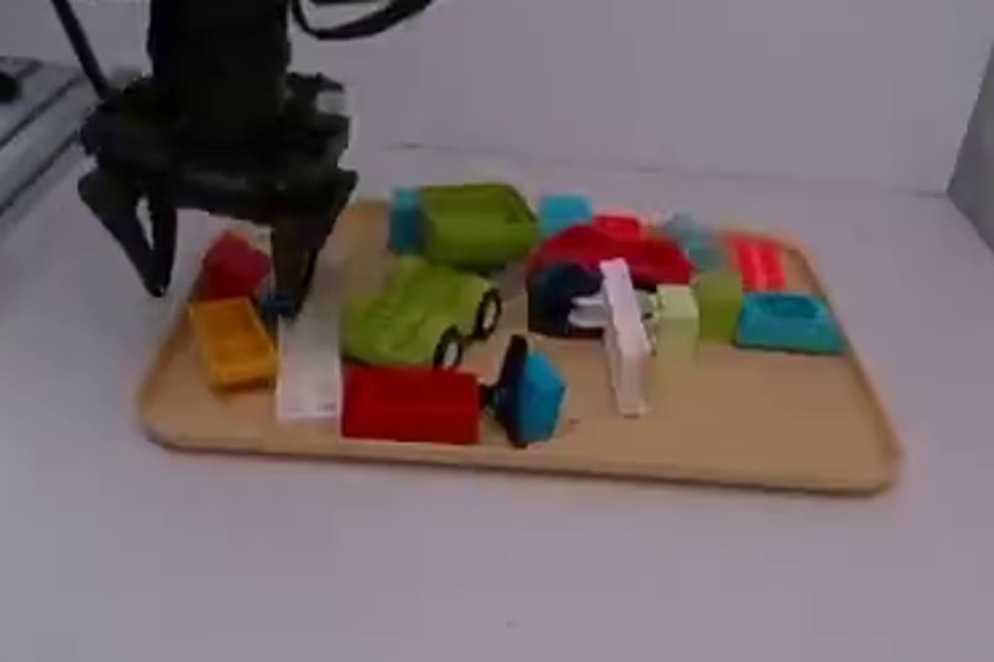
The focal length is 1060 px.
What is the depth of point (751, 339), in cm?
60.9
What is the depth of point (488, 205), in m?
0.641
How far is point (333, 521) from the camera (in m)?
0.459
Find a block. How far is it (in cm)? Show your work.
Position in the image: (791, 322)
Edge pixels: (740, 322), (834, 322)
Apparent span = 834 - 740 = 94 px
True span ≈ 5.5 cm
Depth = focal length · true span / apparent span = 1060 · 5.5 / 94 = 62.0 cm
